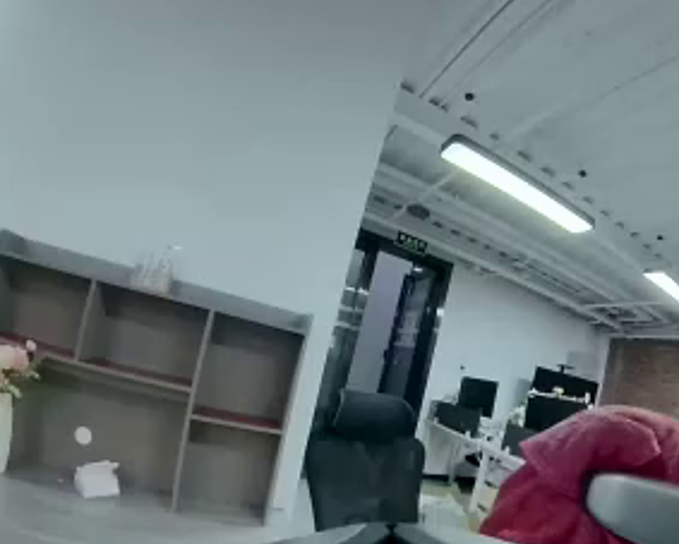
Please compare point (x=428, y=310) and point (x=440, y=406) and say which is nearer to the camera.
point (x=440, y=406)
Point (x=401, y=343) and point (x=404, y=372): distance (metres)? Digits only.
0.36
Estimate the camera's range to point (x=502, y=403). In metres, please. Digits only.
4.11
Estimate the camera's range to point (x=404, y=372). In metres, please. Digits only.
4.26
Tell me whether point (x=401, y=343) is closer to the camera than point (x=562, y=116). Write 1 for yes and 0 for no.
0
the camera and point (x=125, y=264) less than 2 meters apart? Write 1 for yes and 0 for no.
1
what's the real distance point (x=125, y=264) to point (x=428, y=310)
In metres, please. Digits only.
3.77
